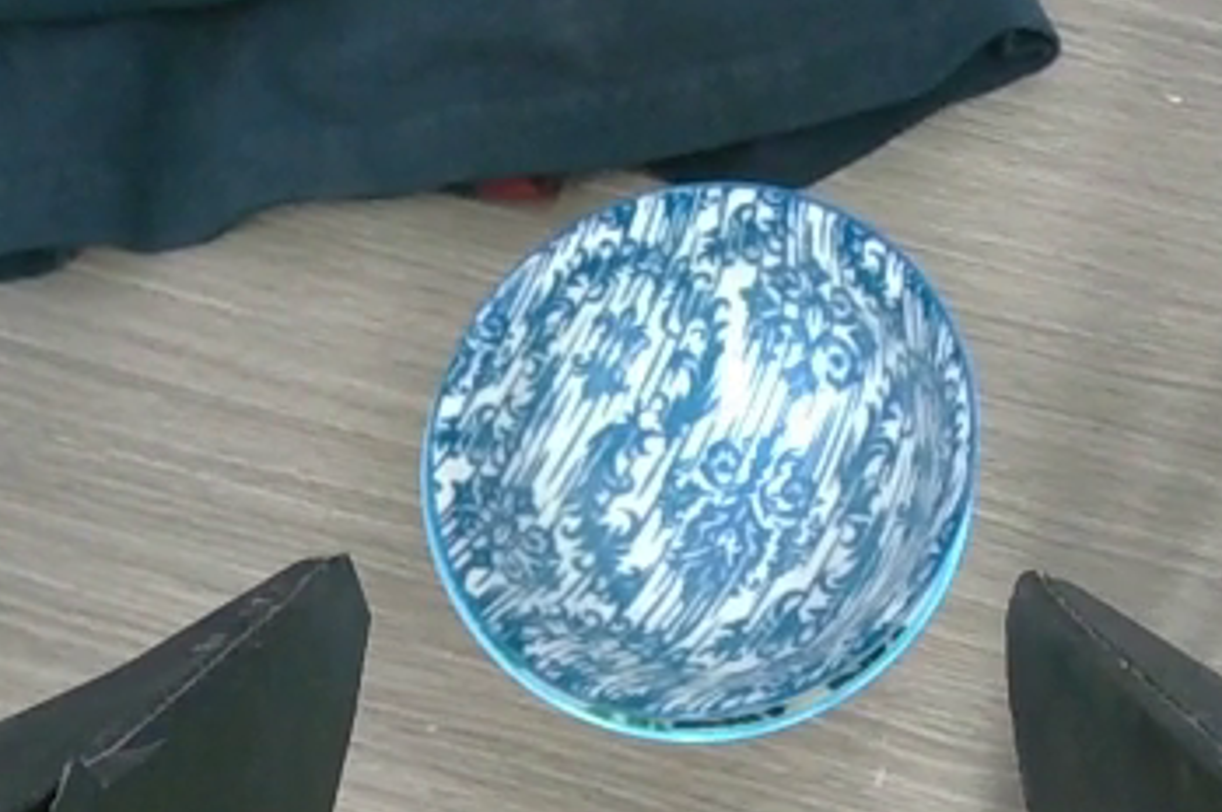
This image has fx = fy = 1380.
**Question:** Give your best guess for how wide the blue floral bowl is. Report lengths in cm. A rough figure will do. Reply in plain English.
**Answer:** Looks like 12 centimeters.

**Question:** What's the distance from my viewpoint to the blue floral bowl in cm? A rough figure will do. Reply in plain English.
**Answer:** It's about 34 centimeters away.

